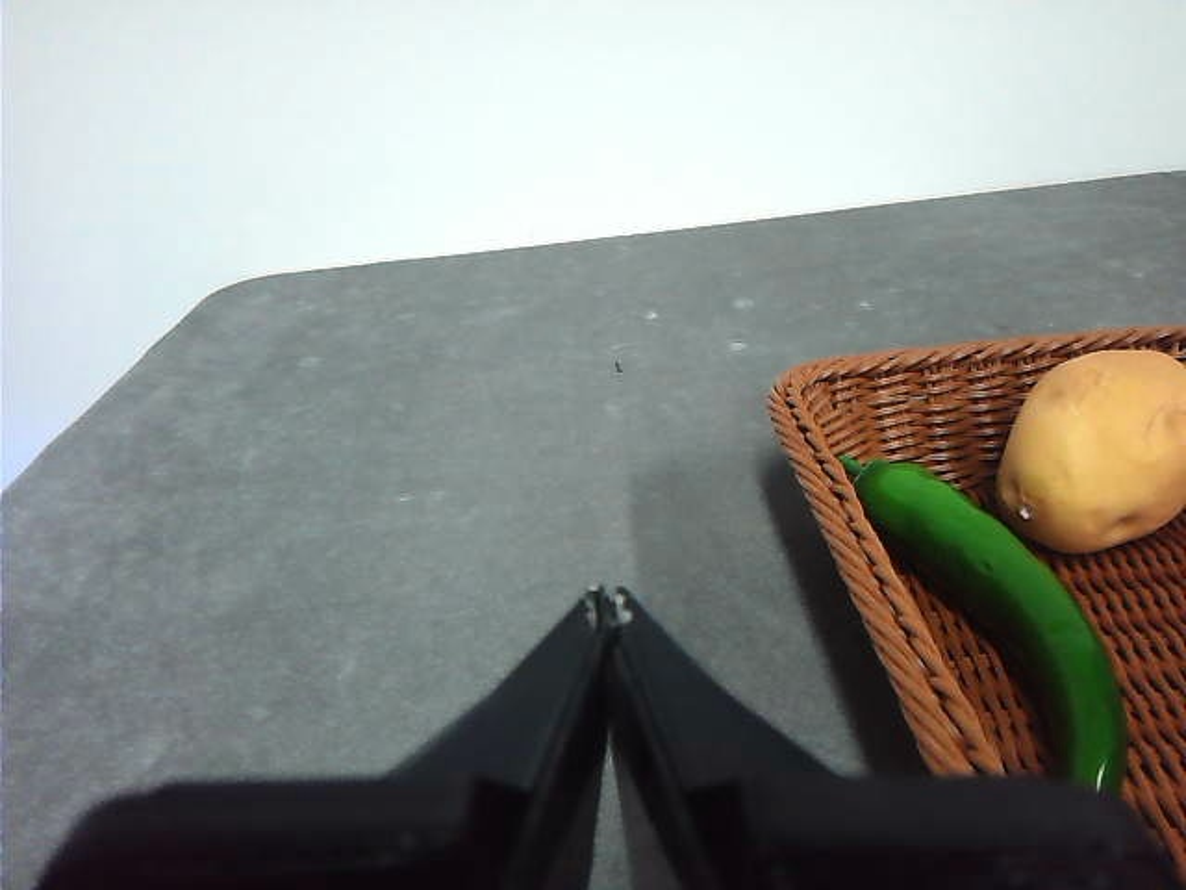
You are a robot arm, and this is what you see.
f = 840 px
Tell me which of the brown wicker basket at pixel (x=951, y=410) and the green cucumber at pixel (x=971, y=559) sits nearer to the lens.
The green cucumber
